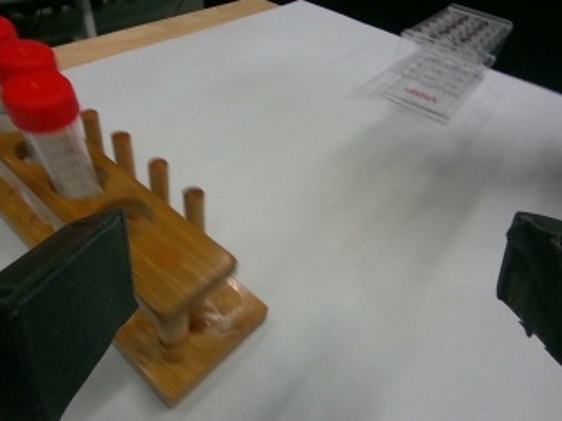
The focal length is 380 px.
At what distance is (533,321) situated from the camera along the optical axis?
76mm

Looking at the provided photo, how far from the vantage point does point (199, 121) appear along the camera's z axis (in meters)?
0.35

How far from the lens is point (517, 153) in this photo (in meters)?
0.39

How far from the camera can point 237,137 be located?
345mm

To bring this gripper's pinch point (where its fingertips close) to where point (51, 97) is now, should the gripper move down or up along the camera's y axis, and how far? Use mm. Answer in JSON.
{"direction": "up", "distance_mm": 45}

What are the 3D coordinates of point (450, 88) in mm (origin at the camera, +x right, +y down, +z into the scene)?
(182, -131, 408)

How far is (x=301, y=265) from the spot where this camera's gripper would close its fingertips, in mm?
140

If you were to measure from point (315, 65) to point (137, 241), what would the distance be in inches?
15.61

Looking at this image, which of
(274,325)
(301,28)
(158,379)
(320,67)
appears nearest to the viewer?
(158,379)

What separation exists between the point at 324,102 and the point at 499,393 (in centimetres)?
30.7

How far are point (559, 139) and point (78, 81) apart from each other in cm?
51.2

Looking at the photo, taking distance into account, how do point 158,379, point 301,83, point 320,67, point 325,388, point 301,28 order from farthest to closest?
point 301,28
point 320,67
point 301,83
point 325,388
point 158,379

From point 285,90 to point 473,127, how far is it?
0.685ft

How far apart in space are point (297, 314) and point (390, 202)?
133 mm

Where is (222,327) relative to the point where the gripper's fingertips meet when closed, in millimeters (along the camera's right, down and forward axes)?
(-39, 53, 83)

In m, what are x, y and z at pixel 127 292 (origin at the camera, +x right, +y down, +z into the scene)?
(-0.034, 0.018, 0.085)

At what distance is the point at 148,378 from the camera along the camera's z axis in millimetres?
175

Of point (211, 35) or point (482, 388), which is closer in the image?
point (482, 388)

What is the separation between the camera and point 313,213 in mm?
287

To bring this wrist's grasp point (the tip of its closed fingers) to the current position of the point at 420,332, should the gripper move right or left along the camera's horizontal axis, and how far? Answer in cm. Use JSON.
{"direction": "right", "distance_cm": 7.4}

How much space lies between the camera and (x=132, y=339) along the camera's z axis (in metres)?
0.18

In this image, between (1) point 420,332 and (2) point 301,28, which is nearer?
(1) point 420,332

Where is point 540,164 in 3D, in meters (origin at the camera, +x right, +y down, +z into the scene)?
(0.257, -0.046, 0.377)

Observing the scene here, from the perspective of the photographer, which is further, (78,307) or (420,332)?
(420,332)

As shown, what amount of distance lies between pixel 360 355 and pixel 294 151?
188mm

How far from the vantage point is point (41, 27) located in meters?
1.80

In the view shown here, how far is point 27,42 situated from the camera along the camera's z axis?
143 mm
